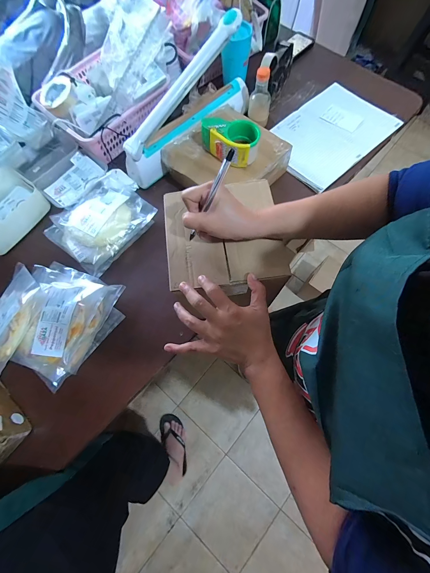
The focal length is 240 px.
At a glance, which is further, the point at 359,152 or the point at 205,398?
the point at 205,398

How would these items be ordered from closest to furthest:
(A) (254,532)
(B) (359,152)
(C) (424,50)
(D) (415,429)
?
(D) (415,429)
(B) (359,152)
(A) (254,532)
(C) (424,50)

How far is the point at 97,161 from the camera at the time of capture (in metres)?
0.671

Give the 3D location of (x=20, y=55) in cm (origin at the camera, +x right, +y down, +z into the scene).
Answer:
(-86.8, -102.8, 108.0)

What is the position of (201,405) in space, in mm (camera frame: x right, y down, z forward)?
(-65, 575, 1168)

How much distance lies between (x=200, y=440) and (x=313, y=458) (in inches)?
39.80

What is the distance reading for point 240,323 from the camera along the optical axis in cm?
31.4

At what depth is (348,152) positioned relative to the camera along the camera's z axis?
67.0 centimetres

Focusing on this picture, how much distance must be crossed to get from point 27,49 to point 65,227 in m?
1.128

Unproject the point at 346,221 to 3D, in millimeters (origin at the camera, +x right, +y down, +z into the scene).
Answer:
(177, -88, 327)

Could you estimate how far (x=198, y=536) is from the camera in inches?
39.56

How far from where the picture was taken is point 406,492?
0.152 meters

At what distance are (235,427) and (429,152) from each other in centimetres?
209.2

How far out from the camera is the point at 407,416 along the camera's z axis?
5.98 inches

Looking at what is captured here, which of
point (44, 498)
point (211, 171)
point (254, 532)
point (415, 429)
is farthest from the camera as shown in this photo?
point (254, 532)

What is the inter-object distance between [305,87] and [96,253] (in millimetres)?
813

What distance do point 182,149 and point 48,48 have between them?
44.17 inches

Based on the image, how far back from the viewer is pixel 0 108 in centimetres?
63.4

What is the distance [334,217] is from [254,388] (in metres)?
0.247

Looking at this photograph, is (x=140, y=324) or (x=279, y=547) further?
(x=279, y=547)

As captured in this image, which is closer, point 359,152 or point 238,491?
point 359,152

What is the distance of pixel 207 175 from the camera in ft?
1.943

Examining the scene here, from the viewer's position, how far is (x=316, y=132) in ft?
2.284
